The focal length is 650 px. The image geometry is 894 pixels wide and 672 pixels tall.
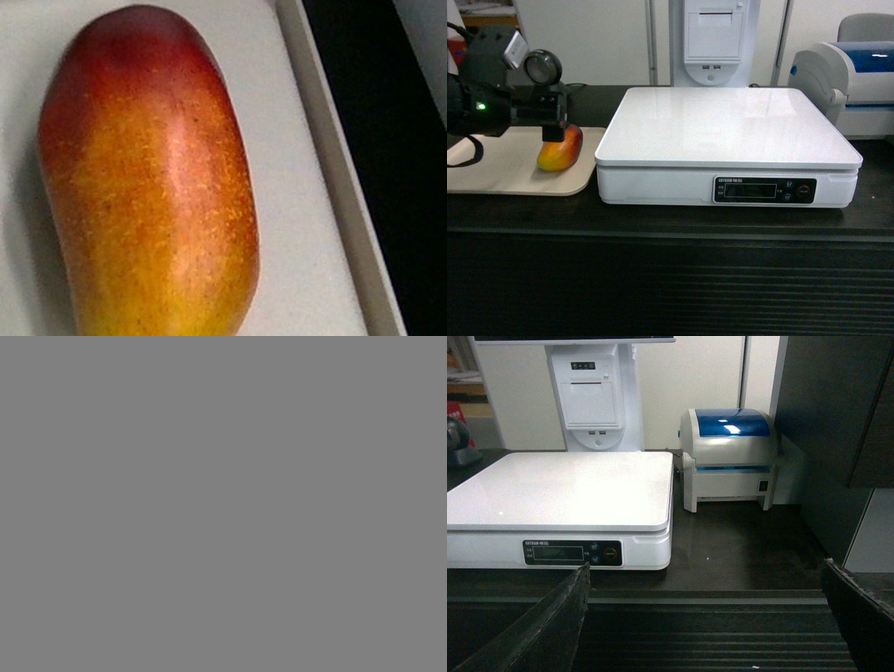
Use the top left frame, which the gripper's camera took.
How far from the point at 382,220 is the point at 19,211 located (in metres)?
0.123

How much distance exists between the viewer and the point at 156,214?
0.537 ft

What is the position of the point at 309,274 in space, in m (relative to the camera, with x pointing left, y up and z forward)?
(-0.027, -0.034, 0.209)

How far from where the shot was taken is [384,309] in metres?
0.200

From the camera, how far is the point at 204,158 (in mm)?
171

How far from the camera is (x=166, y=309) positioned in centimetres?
16.1

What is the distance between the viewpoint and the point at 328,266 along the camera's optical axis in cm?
21.1

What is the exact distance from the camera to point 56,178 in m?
0.174

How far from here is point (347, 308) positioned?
205mm

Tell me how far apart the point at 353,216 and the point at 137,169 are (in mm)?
81

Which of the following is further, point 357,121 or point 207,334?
point 357,121

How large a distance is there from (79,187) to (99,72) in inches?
1.32

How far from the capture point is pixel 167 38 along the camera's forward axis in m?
0.186

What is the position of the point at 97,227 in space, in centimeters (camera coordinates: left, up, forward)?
(3.3, -1.5, 16.6)

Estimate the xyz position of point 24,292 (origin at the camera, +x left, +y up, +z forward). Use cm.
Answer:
(6.4, -4.0, 20.5)

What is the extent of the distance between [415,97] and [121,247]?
134mm

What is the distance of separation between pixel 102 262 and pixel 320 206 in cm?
8.5

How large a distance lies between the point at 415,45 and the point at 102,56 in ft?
0.364

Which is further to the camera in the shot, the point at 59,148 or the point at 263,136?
the point at 263,136

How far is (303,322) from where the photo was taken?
0.203 m
